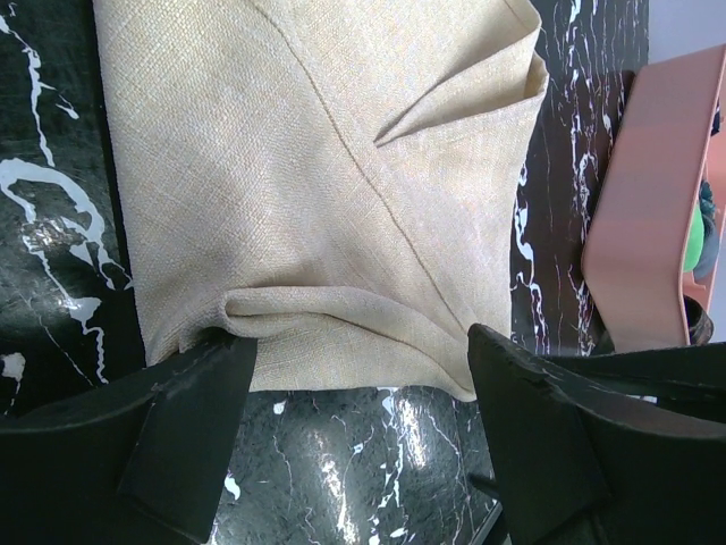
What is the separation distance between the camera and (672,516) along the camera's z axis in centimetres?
5.7

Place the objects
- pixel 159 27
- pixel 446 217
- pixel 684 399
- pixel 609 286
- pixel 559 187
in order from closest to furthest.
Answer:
pixel 159 27 < pixel 684 399 < pixel 446 217 < pixel 559 187 < pixel 609 286

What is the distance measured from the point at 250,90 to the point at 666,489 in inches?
5.84

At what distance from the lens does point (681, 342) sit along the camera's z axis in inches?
17.22

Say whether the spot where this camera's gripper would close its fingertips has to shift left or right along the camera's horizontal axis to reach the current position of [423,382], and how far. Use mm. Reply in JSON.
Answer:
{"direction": "right", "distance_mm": 31}

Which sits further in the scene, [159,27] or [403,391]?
[403,391]

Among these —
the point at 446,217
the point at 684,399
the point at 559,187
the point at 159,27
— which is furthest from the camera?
the point at 559,187

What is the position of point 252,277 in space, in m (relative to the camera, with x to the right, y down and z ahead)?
(-0.038, 0.000, 0.148)

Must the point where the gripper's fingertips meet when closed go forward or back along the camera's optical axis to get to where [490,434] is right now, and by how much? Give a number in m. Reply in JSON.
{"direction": "back", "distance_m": 0.026}

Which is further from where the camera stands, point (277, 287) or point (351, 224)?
point (351, 224)

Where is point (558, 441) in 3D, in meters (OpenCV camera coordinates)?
(0.036, 0.031, 0.082)

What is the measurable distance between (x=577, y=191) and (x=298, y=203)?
333 millimetres

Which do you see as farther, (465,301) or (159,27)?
(465,301)

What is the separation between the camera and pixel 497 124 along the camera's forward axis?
248mm

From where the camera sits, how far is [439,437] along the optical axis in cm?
27.0

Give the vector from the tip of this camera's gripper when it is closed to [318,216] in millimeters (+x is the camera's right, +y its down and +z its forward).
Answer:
(-16, -43, 26)

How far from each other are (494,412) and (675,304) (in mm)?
360

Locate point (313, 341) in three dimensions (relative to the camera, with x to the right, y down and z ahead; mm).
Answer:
(-19, 25, 169)

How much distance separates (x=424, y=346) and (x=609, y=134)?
15.49 inches

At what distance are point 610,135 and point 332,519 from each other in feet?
1.512

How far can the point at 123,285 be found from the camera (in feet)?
0.429

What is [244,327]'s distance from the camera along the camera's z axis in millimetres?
139

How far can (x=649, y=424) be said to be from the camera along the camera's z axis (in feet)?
0.223

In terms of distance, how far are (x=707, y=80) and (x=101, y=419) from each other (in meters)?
0.577

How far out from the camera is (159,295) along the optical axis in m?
0.135

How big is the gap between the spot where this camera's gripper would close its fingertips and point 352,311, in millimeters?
23

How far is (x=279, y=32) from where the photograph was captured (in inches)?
6.00
